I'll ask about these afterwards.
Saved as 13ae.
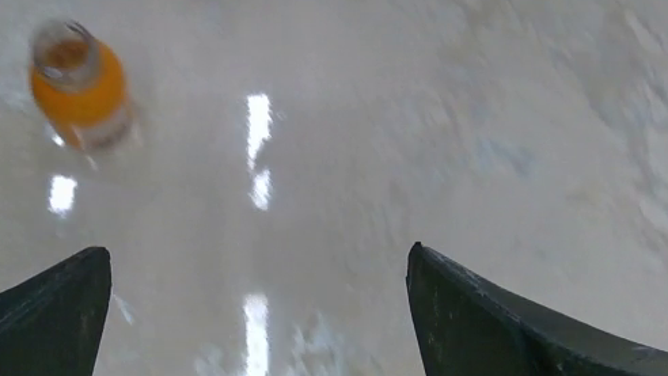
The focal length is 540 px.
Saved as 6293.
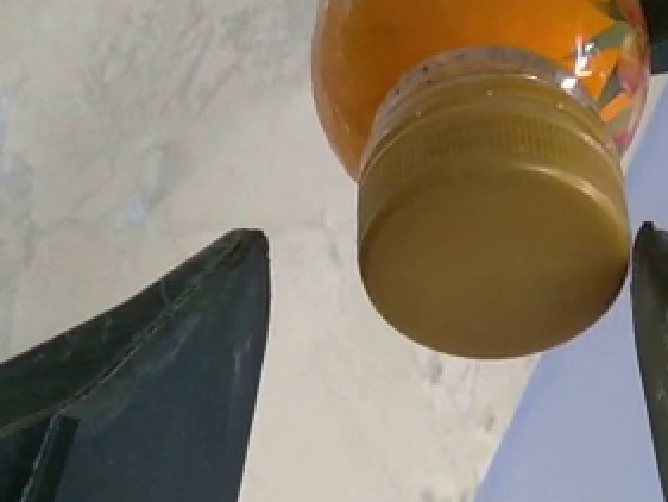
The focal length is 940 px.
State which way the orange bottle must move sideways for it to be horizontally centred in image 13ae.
right
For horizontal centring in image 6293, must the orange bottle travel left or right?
left
